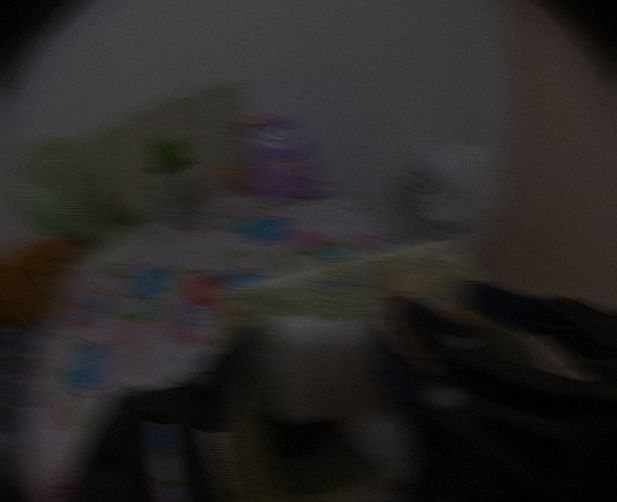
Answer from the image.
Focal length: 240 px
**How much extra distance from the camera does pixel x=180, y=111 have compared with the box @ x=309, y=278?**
22.8 cm.

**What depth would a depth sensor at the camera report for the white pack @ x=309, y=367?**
13.1 cm.

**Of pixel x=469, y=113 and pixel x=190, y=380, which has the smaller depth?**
Pixel x=190, y=380.

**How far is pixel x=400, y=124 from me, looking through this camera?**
58.1 cm.

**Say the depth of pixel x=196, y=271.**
33.1 cm.

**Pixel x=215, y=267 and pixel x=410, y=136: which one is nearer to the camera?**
Pixel x=215, y=267.

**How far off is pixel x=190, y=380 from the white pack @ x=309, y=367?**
7.6 cm.

